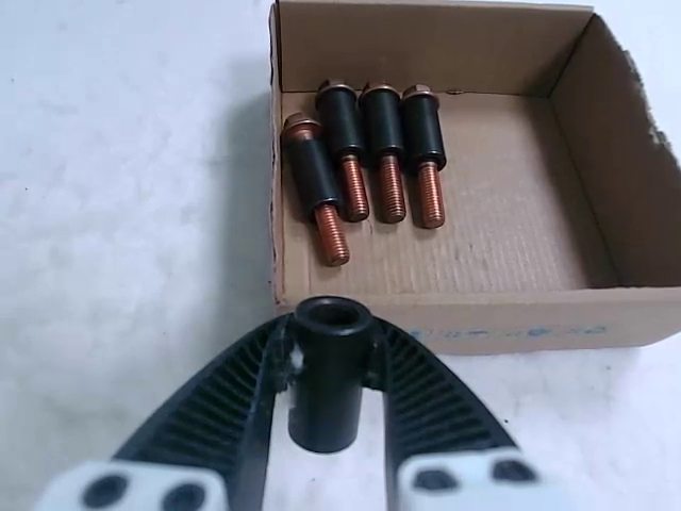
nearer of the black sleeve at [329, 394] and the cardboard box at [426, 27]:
black sleeve
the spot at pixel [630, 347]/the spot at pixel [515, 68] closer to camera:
spot at pixel [630, 347]
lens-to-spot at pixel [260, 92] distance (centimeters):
24.8
